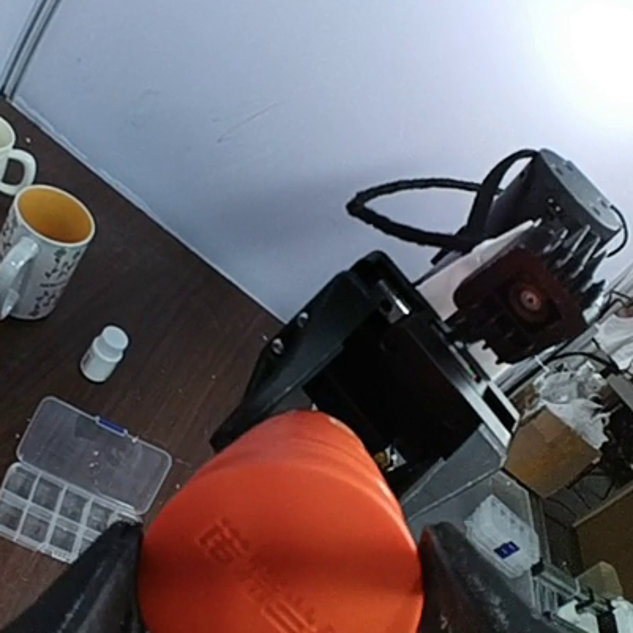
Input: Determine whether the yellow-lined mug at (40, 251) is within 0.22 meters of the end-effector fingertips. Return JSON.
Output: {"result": false}
